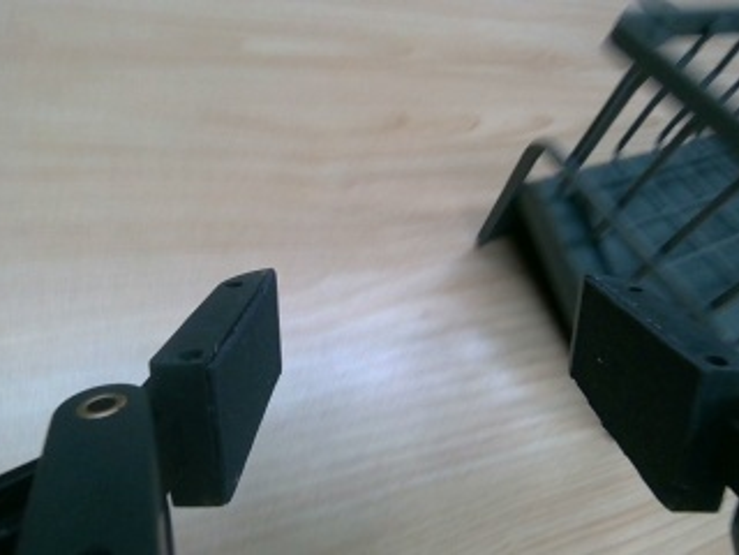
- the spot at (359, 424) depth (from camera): 0.165 m
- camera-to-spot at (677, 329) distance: 0.074 m
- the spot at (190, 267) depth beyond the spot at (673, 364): 0.114 m
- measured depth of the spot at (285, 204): 0.209 m
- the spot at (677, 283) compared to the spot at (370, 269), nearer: the spot at (677, 283)
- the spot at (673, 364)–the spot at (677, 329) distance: 0.007 m
